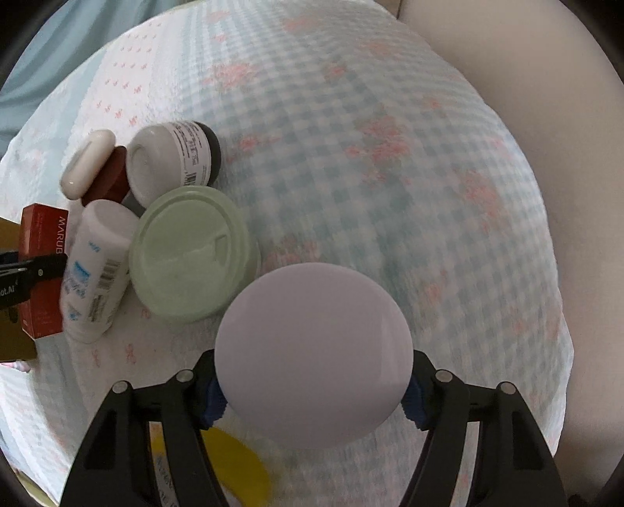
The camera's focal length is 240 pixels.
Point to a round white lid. x=314, y=351
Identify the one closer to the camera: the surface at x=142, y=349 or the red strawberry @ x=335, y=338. not found
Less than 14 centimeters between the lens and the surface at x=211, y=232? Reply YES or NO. YES
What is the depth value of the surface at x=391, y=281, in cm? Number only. 13.9
